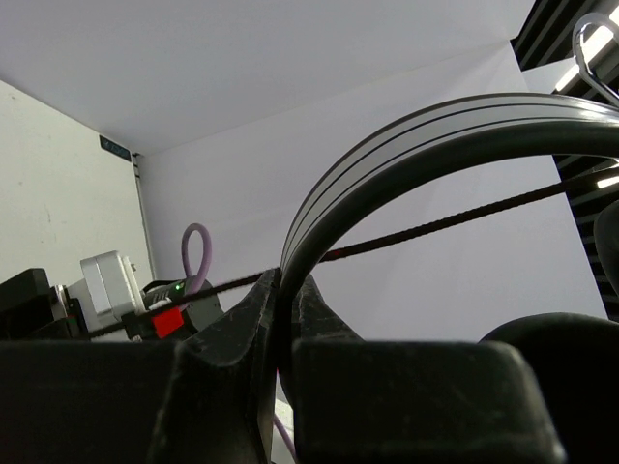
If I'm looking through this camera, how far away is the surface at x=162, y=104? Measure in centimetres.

The surface at x=162, y=104 has a depth from the camera of 81.7 centimetres.

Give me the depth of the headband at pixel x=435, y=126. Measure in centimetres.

The headband at pixel x=435, y=126 appears at a camera distance of 10.0 centimetres.

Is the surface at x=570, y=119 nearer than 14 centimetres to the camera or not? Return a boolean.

True

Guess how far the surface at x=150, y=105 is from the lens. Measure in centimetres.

Seen from the camera, the surface at x=150, y=105 lies at a depth of 81.0 centimetres.

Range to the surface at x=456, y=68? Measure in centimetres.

In camera coordinates, the surface at x=456, y=68 has a depth of 88.7 centimetres.

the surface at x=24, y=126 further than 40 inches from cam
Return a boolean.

False

